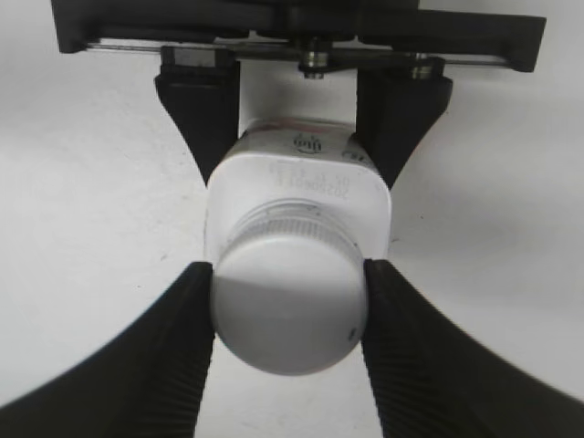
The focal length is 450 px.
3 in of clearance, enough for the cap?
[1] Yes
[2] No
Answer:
[1]
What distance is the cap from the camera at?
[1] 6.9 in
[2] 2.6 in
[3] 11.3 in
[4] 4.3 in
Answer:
[4]
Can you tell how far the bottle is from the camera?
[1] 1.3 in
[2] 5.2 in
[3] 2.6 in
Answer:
[2]
